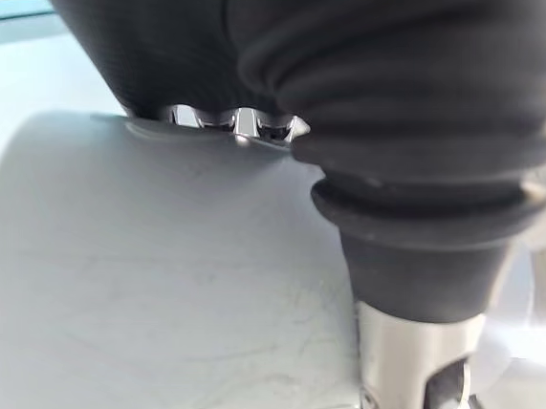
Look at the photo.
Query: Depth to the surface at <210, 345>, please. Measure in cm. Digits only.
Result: 7.0
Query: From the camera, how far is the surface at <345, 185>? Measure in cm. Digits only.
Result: 6.3
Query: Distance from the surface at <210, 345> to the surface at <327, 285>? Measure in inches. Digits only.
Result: 1.3
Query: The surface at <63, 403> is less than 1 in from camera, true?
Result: No.
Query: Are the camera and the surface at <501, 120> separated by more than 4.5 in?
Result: No.
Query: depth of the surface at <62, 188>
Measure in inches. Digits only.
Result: 2.9
